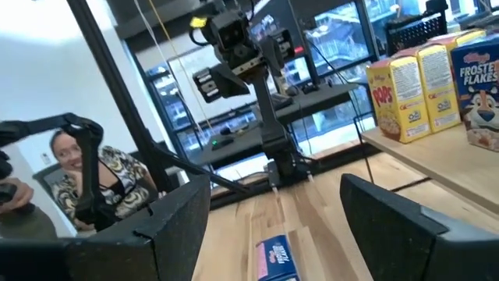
Prompt: How far is it from the fingertips to the blue cereal box at pixel (475, 57)?
Response: 28.9 centimetres

